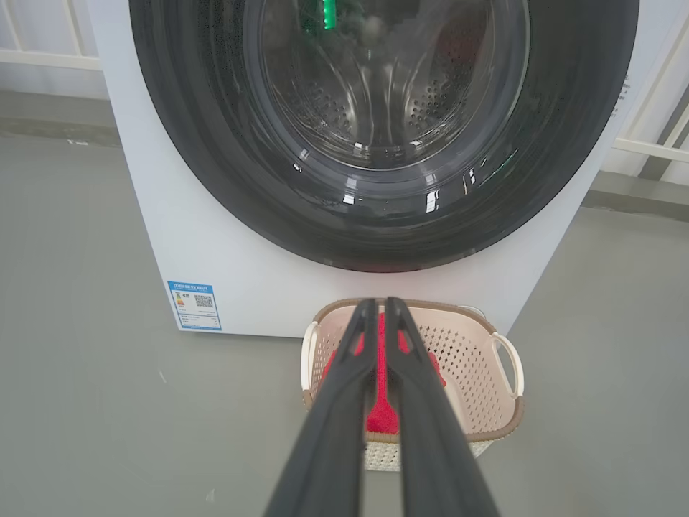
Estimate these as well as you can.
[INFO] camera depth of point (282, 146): 43.7 cm
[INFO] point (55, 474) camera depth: 44.7 cm
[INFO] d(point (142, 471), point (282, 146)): 46.3 cm
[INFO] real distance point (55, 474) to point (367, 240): 50.7 cm
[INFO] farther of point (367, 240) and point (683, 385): point (683, 385)
